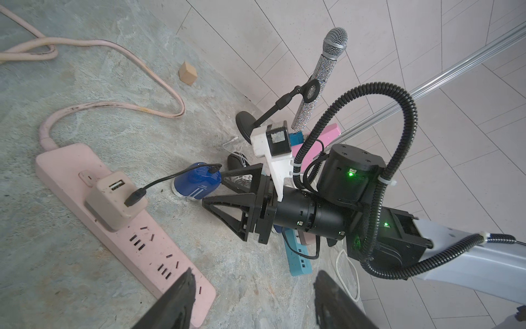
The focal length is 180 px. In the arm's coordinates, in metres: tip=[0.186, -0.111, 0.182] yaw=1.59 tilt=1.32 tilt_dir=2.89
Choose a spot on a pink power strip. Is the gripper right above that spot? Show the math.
Pink power strip: pixel (141, 246)
Where the gripper would land: (131, 311)
Gap right in the picture: about -0.014 m (measured parallel to the ground, though from here the point appears right of the landing spot)
Gap up in the picture: about 0.056 m
Picture right, in the arm's axes = (cos(yaw), sin(yaw)) = (cos(1.59), sin(1.59)) = (-0.019, 1.000)
Picture up, in the arm's axes = (-sin(yaw), cos(yaw)) = (-1.000, -0.019)
Move = gap right * picture right + gap up * picture up = -0.014 * (-0.019, 1.000) + 0.056 * (-1.000, -0.019) = (-0.056, -0.015) m
Goal = tip + move = (0.186, -0.111) + (-0.056, -0.015) = (0.130, -0.126) m
Length of the move = sqrt((-0.056)^2 + (-0.015)^2) = 0.058 m
Lined up (within 0.02 m)? 0.058 >= 0.02, so no
